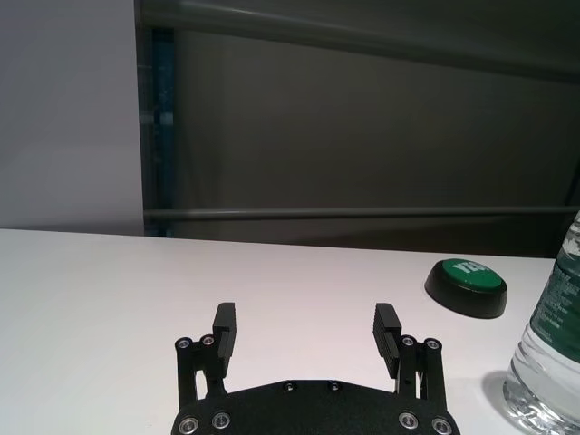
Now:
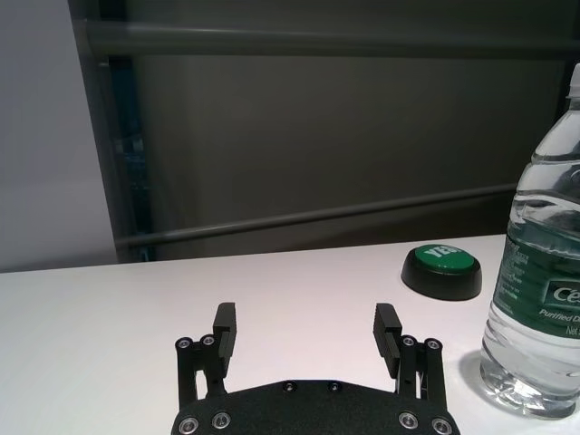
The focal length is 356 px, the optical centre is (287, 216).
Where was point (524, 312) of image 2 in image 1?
[564, 341]
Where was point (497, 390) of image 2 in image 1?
[520, 412]
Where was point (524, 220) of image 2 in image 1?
[578, 252]
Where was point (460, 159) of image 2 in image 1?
[485, 175]
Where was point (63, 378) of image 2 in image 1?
[94, 342]
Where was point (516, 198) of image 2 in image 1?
[572, 228]
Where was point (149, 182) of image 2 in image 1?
[175, 158]
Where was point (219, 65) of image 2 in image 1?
[260, 50]
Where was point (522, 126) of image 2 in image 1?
[553, 150]
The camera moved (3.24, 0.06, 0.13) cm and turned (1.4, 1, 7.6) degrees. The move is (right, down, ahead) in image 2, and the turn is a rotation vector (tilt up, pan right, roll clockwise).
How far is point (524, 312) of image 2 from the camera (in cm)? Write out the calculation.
Match in image 1: (564, 341)
Lens distortion: small
With the camera's turn undone = (564, 341) rotated by (-1.4, -1, -7.6) degrees = (571, 312)
Parallax in x = 571 - 524 = 47 px
Pixels from centre = 571 - 287 = 284 px
Depth = (focal length * move right - pixels from centre * move ahead) / parallax = (356 * 3.24 - 284 * 0.13) / 47 = (1153.44 - 36.92) / 47 = 1116.52 / 47 = 23.8 cm
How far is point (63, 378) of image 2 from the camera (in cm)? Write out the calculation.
Match in image 1: (94, 342)
Lens distortion: small
With the camera's turn undone = (94, 342) rotated by (-1.4, -1, -7.6) degrees = (103, 379)
Parallax in x = 103 - 63 = 40 px
Pixels from centre = 103 - 287 = -184 px
Depth = (focal length * move right - pixels from centre * move ahead) / parallax = (356 * 3.24 - (-184) * 0.13) / 40 = (1153.44 - (-23.92)) / 40 = 1177.36 / 40 = 29.4 cm
